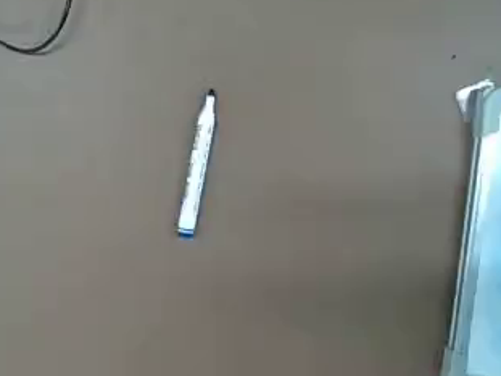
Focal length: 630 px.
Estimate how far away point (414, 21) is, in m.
0.564
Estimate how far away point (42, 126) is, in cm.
57.3
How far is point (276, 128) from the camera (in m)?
0.577
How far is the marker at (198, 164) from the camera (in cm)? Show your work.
Real size: about 13.7 cm
Endpoints: (184, 238), (213, 91)
Size in pixels = sqrt((213 - 184)^2 + (238 - 91)^2) = 150 px
Distance = focal length * real size / size in pixels = 630 * 13.7 / 150 = 57.5 cm
